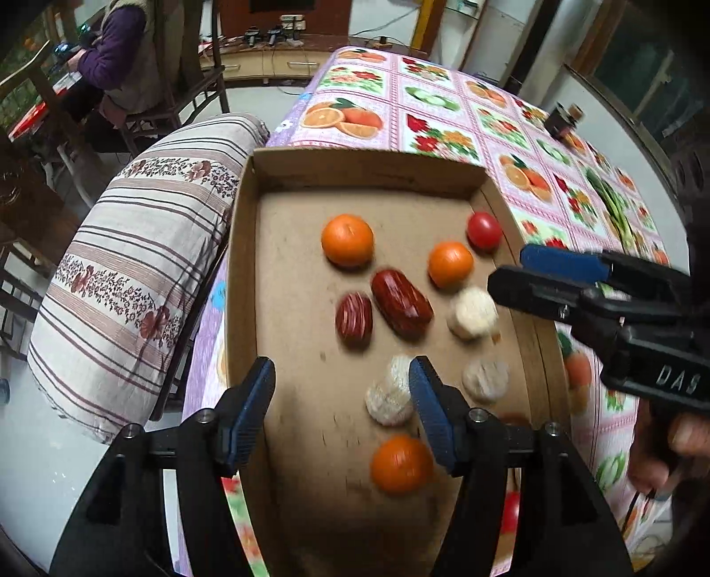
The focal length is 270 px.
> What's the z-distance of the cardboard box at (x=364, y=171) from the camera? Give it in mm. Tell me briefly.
In camera coordinates, the cardboard box at (x=364, y=171) has a depth of 200 mm.
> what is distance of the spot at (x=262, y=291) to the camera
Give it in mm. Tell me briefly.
The distance between the lens and the spot at (x=262, y=291) is 169 mm.
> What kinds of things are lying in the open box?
Orange fruits, wrinkled red dates, whitish bulbs and small red tomatoes
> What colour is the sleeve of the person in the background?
Purple
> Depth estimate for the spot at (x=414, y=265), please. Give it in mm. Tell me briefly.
The spot at (x=414, y=265) is at a depth of 194 mm.
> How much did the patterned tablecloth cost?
Can't tell from the photo
